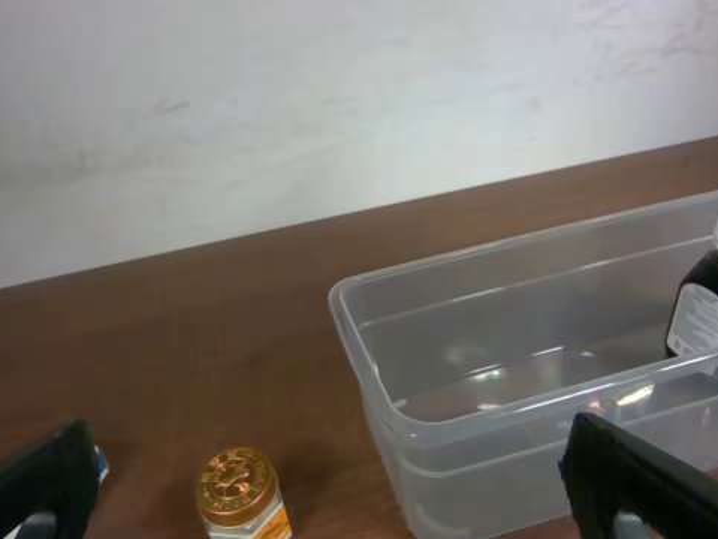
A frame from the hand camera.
[request] What's the camera depth reading for point (591, 113), in cm?
[reply] About 67.4 centimetres.
[request] does point (661, 330) sit closer to the lens than point (418, 30) does
[reply] Yes.
[request] How far does the camera sit from point (570, 178), in cm?
[reply] About 66.2 centimetres.
[request] Tell which is farther away: point (706, 48) or point (645, 422).
[reply] Point (706, 48).
[request] distance camera point (509, 216)
Measure in cm.
[reply] About 58.2 centimetres.
[request] How far from point (591, 113) is point (706, 48), in cm?
[reply] About 17.6 centimetres.
